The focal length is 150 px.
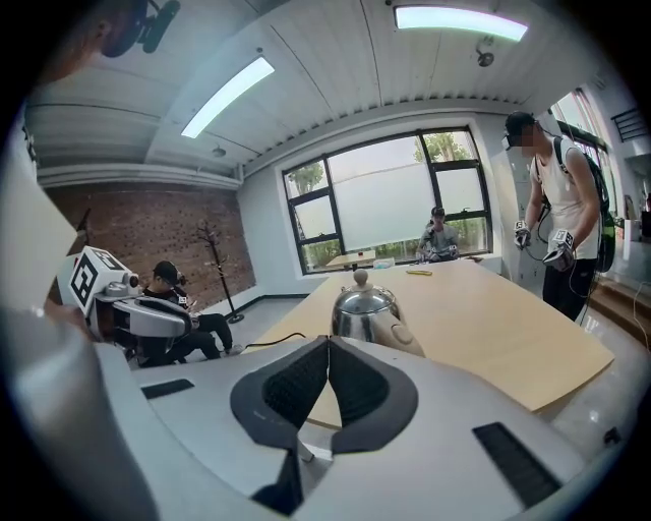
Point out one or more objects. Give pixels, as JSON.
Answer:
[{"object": "kettle", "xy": [368, 310]}]

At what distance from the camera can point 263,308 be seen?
8.807 feet

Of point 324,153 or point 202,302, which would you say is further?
point 324,153

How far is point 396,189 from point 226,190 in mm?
3241

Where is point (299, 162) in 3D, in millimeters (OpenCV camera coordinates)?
(-556, -1852, 2527)

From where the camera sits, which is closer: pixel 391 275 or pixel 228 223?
pixel 391 275

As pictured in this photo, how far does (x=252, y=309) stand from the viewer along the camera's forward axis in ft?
8.874

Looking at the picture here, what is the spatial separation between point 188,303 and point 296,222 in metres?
2.210

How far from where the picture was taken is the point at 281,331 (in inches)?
20.78

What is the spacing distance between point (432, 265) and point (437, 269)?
105 mm

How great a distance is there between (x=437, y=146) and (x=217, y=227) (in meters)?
4.084

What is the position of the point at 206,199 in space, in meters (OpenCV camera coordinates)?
(-2.228, -1.129, 2.239)

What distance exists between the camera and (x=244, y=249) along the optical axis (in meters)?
3.022

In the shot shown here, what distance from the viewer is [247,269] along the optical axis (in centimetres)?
304.7

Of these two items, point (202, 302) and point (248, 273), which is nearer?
point (202, 302)

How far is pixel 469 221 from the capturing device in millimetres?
1917

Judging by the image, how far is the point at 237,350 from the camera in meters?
1.397

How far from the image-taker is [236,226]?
2863mm
